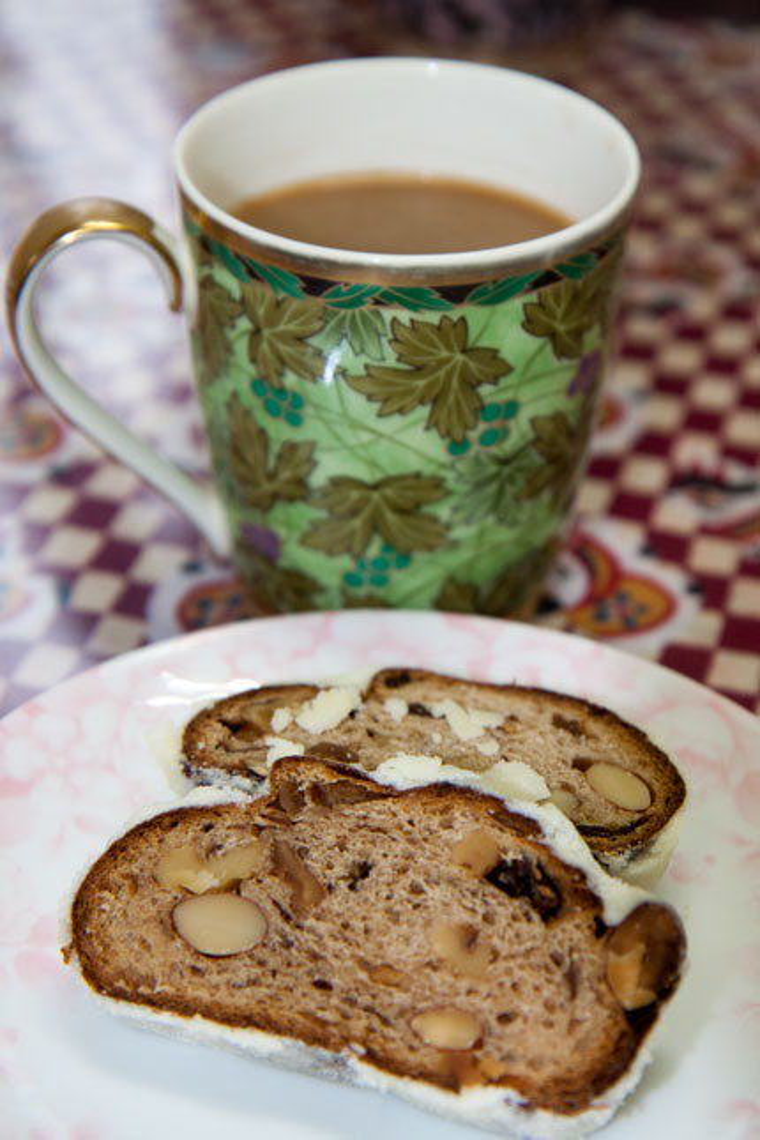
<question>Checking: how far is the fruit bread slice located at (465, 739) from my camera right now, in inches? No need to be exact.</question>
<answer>It's roughly 14 inches from the lens.</answer>
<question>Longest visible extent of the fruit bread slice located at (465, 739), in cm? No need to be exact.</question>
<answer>Probably 9 centimeters.</answer>
